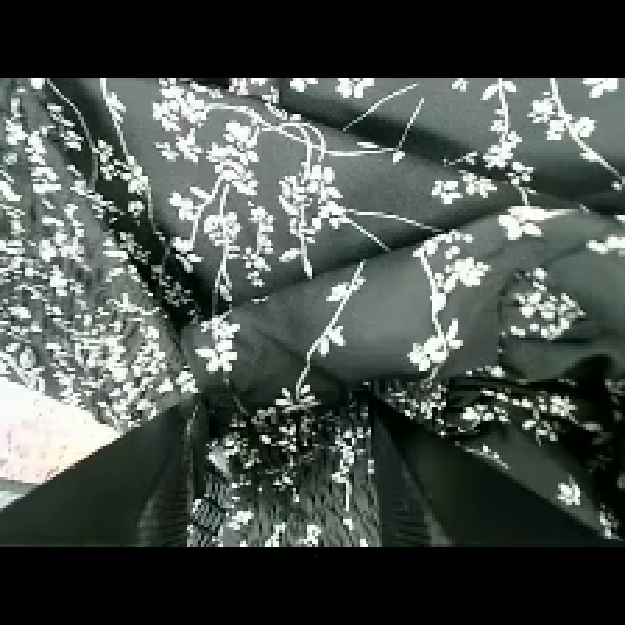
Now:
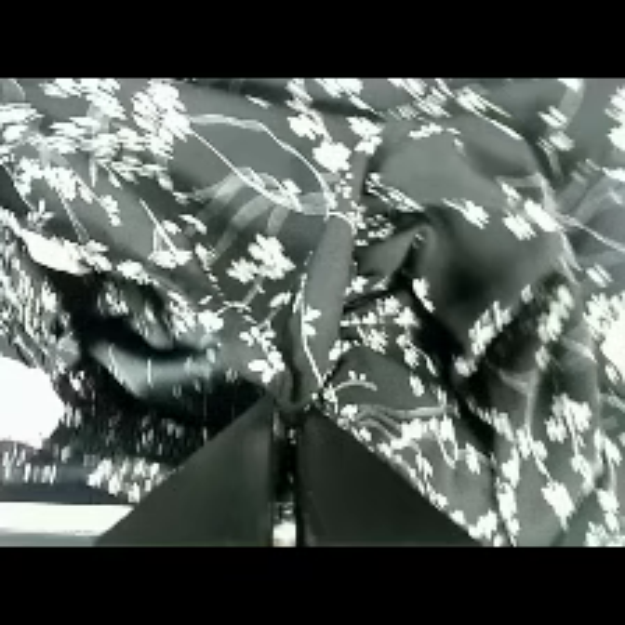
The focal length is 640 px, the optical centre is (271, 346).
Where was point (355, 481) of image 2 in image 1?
on the gripper
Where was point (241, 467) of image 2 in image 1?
on the gripper
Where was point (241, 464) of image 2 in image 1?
on the gripper
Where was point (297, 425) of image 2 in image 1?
on the gripper
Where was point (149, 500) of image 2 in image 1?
on the gripper
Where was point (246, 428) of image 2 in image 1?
on the gripper
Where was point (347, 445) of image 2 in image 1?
on the gripper
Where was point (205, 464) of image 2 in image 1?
on the gripper
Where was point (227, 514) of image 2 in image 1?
on the gripper
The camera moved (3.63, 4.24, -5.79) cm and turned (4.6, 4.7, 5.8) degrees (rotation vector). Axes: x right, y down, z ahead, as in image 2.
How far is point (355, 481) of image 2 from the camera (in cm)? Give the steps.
In image 1: it moves with the camera, so can't triangulate
Estimated depth: about 11.2 cm
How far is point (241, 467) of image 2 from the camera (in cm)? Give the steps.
In image 1: it moves with the camera, so can't triangulate
Estimated depth: about 11.7 cm
